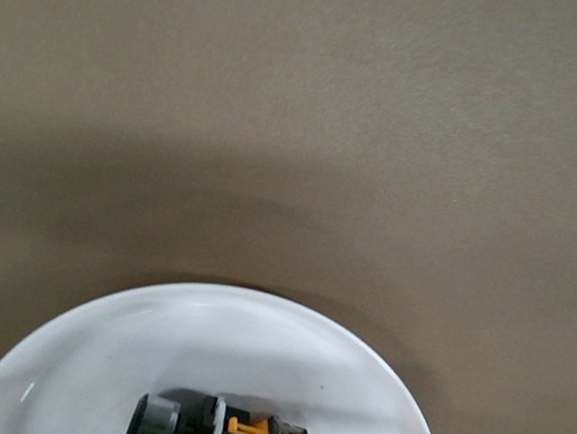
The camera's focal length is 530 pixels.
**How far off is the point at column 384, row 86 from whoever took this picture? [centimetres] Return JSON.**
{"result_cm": 19.1}

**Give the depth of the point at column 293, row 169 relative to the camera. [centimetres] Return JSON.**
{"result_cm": 19.4}

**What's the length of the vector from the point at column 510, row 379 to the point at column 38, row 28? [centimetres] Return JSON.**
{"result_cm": 21.8}

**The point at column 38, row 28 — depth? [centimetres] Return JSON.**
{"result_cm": 18.7}

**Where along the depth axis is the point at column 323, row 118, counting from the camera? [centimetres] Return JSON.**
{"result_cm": 19.2}

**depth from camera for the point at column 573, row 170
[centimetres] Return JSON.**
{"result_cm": 19.5}

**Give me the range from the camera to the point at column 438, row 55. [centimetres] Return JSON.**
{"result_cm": 18.9}

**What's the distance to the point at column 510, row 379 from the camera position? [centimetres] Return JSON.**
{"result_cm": 20.7}

